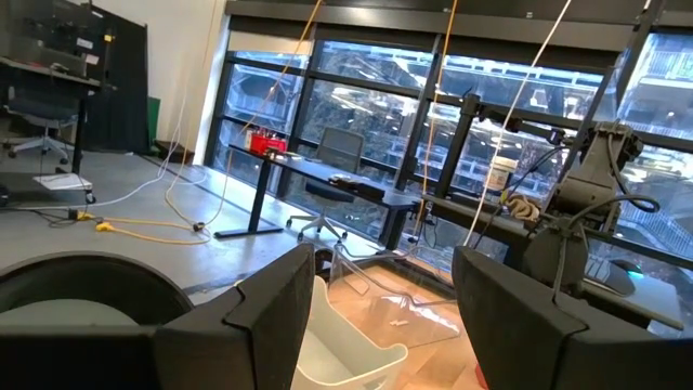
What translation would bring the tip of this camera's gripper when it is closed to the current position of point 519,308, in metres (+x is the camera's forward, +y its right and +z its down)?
(-0.039, 0.024, 0.003)

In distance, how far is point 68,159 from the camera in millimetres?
3428

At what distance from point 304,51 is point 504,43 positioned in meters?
2.215

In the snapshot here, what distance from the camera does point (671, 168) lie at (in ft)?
8.274

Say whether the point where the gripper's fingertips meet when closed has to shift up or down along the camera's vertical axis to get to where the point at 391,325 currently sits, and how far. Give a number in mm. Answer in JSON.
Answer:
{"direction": "down", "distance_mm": 197}

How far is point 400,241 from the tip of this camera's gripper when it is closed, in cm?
248.7

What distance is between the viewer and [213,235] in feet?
9.370

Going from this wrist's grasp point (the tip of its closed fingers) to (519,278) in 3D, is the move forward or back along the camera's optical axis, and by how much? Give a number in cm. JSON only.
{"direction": "back", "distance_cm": 2.9}

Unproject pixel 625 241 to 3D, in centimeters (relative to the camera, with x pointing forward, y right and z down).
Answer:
(269.3, 213.9, 33.0)

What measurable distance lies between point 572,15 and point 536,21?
232mm

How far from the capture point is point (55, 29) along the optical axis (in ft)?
7.909

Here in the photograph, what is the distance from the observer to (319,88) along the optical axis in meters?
4.073

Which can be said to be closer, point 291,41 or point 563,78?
point 563,78

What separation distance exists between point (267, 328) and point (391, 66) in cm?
382.5

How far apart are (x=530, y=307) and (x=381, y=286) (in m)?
0.699

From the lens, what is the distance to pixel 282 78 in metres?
4.297

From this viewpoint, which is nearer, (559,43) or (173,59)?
(559,43)

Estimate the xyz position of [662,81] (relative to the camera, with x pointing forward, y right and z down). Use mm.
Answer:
(2486, 2237, -836)

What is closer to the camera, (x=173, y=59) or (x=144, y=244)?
(x=144, y=244)

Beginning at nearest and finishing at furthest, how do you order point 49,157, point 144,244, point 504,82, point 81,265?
point 81,265, point 144,244, point 504,82, point 49,157

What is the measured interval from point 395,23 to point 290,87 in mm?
1513

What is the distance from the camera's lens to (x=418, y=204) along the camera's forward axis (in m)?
2.316

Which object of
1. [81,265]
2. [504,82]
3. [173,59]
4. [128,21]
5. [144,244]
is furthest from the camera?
[173,59]

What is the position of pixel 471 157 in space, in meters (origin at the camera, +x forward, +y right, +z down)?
(3.082, 1.072, -0.360)

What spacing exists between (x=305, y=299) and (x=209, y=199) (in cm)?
387.1

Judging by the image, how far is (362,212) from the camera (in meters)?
3.724

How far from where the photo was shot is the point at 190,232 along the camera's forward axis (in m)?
2.770
